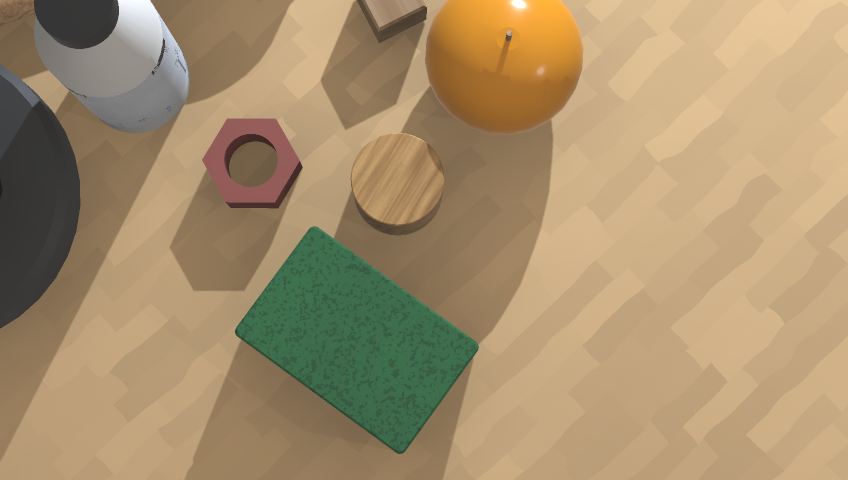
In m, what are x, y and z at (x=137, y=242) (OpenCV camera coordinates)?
(-0.133, 0.001, 0.740)

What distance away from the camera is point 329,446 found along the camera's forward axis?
73.0cm

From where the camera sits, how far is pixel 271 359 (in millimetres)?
699

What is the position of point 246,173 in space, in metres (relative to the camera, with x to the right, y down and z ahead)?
(-0.083, -0.031, 0.744)

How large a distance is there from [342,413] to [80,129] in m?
0.185

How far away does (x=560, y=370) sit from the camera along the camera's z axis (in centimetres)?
73.5

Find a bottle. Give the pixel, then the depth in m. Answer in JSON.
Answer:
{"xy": [114, 60], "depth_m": 0.635}

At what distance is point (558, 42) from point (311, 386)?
18.4 cm

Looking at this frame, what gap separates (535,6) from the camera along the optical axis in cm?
69.1

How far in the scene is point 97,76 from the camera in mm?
639

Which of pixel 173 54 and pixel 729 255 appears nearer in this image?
pixel 173 54

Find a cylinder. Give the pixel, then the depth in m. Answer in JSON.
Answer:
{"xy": [397, 183], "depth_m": 0.704}

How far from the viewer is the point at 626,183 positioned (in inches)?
29.33

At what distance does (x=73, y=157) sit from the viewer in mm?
735

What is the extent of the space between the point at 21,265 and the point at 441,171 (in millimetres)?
190

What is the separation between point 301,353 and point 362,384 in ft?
0.098

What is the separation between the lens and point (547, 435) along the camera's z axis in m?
0.732

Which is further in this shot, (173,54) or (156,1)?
(156,1)
